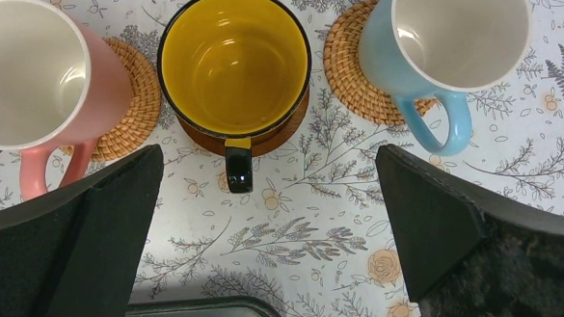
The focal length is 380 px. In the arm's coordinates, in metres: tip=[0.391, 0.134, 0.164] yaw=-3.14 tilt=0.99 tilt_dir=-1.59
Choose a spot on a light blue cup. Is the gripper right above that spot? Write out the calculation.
Light blue cup: at (456, 16)
Where the gripper would land: (265, 153)
Error right in the picture ≈ 0.130 m
Error up in the picture ≈ 0.092 m
Picture right, in the arm's axes = (cos(yaw), sin(yaw)) = (cos(-3.14), sin(-3.14)) = (-1.000, -0.002)
Picture up, in the arm's axes = (-sin(yaw), cos(yaw)) = (0.002, -1.000)
Move = error right × picture right + error up × picture up = 0.130 × (-1.000, -0.002) + 0.092 × (0.002, -1.000) = (-0.130, -0.092) m
New position = tip + move = (0.391, 0.134) + (-0.130, -0.092) = (0.261, 0.042) m
Distance to move = √((-0.130)² + (-0.092)²) = 0.159 m
Lined up (within 0.02 m)? 0.159 ≥ 0.02, so no
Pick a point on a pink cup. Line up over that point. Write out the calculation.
Pink cup: at (23, 74)
Where the gripper would land: (265, 153)
Error right in the picture ≈ -0.163 m
Error up in the picture ≈ 0.052 m
Picture right, in the arm's axes = (cos(yaw), sin(yaw)) = (cos(-3.14), sin(-3.14)) = (-1.000, -0.002)
Picture up, in the arm's axes = (-sin(yaw), cos(yaw)) = (0.002, -1.000)
Move = error right × picture right + error up × picture up = -0.163 × (-1.000, -0.002) + 0.052 × (0.002, -1.000) = (0.163, -0.052) m
New position = tip + move = (0.391, 0.134) + (0.163, -0.052) = (0.554, 0.082) m
Distance to move = √(0.163² + (-0.052)²) = 0.171 m
Lined up before moving (within 0.02 m)? 0.171 ≥ 0.02, so no
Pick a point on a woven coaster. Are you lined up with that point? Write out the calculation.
Woven coaster: at (135, 103)
Where the gripper would land: (265, 153)
Error right in the picture ≈ -0.103 m
Error up in the picture ≈ 0.038 m
Picture right, in the arm's axes = (cos(yaw), sin(yaw)) = (cos(-3.14), sin(-3.14)) = (-1.000, -0.002)
Picture up, in the arm's axes = (-sin(yaw), cos(yaw)) = (0.002, -1.000)
Move = error right × picture right + error up × picture up = -0.103 × (-1.000, -0.002) + 0.038 × (0.002, -1.000) = (0.103, -0.038) m
New position = tip + move = (0.391, 0.134) + (0.103, -0.038) = (0.494, 0.096) m
Distance to move = √(0.103² + (-0.038)²) = 0.110 m
Lined up (within 0.02 m)? 0.110 ≥ 0.02, so no
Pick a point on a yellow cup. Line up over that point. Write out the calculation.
Yellow cup: at (234, 59)
Where the gripper would land: (265, 153)
Error right in the picture ≈ -0.025 m
Error up in the picture ≈ 0.074 m
Picture right, in the arm's axes = (cos(yaw), sin(yaw)) = (cos(-3.14), sin(-3.14)) = (-1.000, -0.002)
Picture up, in the arm's axes = (-sin(yaw), cos(yaw)) = (0.002, -1.000)
Move = error right × picture right + error up × picture up = -0.025 × (-1.000, -0.002) + 0.074 × (0.002, -1.000) = (0.025, -0.074) m
New position = tip + move = (0.391, 0.134) + (0.025, -0.074) = (0.416, 0.060) m
Distance to move = √(0.025² + (-0.074)²) = 0.078 m
Lined up before moving (within 0.02 m)? 0.078 ≥ 0.02, so no
